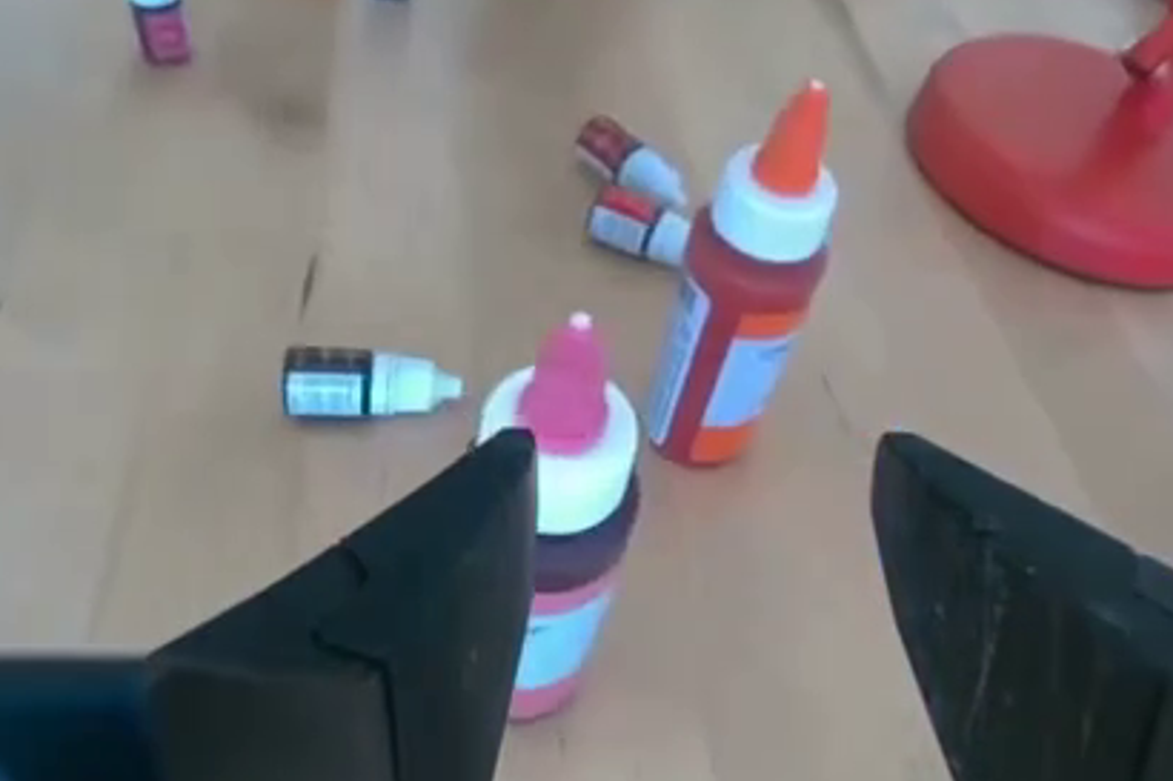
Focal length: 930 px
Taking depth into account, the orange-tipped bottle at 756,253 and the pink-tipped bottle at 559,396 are 3 inches apart.
